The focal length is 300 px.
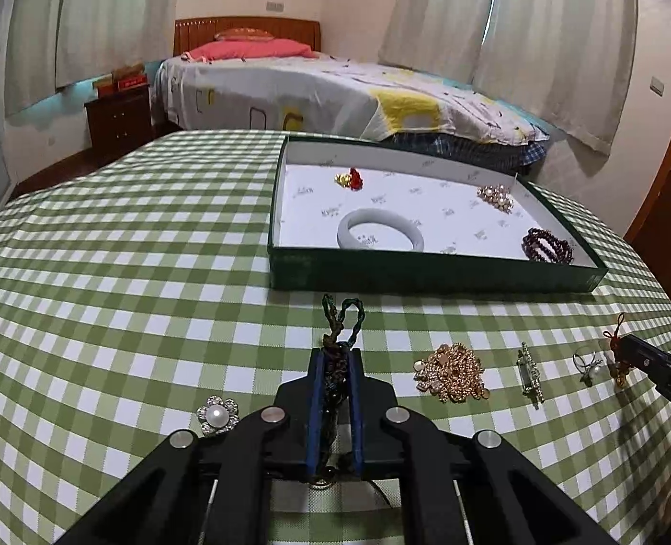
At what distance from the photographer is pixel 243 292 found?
0.589ft

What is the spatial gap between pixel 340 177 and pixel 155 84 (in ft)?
7.377

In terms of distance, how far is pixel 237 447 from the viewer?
59mm

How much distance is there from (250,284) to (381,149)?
24.0 centimetres

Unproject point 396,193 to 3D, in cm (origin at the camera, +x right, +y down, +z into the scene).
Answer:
(6.6, -8.6, 30.6)

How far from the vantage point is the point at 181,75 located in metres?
1.190

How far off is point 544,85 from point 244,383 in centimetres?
183.9

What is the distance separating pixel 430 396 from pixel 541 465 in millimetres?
85

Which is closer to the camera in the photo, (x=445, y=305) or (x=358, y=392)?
(x=358, y=392)

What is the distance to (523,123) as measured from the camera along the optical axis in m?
1.151

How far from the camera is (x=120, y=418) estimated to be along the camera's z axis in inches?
4.14

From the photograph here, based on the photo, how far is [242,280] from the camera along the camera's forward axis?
0.610 ft

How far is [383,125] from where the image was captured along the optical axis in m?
0.490

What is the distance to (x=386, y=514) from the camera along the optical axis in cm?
9.5

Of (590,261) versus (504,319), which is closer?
(504,319)

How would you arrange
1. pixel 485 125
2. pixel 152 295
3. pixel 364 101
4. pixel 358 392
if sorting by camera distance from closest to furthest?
pixel 358 392 < pixel 152 295 < pixel 364 101 < pixel 485 125

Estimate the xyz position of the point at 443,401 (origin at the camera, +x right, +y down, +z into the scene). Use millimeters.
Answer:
(58, 68, 140)

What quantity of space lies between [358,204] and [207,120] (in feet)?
3.626

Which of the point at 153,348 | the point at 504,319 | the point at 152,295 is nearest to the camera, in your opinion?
the point at 153,348

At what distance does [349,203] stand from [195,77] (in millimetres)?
1335

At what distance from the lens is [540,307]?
205 millimetres

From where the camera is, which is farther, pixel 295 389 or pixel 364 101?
pixel 364 101

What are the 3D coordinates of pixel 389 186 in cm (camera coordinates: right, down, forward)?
(5.9, -9.5, 31.4)
